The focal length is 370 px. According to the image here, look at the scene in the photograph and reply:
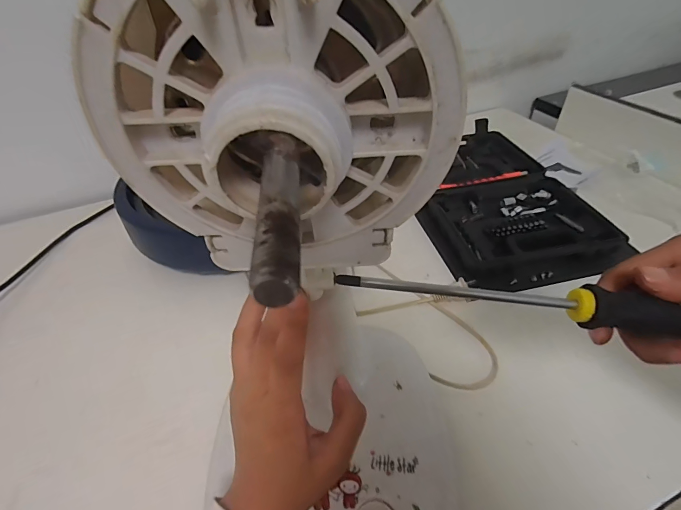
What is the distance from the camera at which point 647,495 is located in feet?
0.973

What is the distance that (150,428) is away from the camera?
343mm

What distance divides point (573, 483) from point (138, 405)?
0.399 m

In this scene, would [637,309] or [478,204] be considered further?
[478,204]

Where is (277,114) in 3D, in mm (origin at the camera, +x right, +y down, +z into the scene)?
(-14, -32, 83)

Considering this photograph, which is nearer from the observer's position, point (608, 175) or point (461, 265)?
point (461, 265)

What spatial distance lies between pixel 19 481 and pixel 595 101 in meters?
0.967

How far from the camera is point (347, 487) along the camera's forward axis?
0.265 metres

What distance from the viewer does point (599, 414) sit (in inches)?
12.72

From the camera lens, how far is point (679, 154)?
597 mm

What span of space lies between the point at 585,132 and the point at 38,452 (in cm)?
95.0

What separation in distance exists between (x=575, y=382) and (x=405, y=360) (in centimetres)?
16.0

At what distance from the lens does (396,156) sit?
0.112 meters

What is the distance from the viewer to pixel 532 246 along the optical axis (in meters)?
0.452

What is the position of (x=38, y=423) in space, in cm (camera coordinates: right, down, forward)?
(-29.5, 16.6, 35.8)

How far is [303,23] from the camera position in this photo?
85 millimetres

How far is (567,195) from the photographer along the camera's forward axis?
1.778 ft

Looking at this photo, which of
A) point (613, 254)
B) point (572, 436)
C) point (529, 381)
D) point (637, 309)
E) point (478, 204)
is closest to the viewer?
point (637, 309)

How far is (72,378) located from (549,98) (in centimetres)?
105.3

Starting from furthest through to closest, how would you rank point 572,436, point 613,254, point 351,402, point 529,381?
point 613,254 > point 529,381 > point 572,436 > point 351,402

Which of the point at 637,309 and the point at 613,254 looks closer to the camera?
the point at 637,309

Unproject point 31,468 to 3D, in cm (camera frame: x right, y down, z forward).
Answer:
(-27.7, 19.2, 32.8)

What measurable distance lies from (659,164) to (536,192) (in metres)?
0.242
